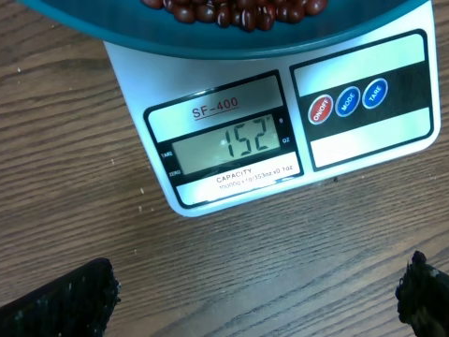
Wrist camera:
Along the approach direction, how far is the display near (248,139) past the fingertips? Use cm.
About 7.5 centimeters
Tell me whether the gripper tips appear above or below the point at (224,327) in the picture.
Above
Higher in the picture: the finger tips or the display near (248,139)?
The display near (248,139)
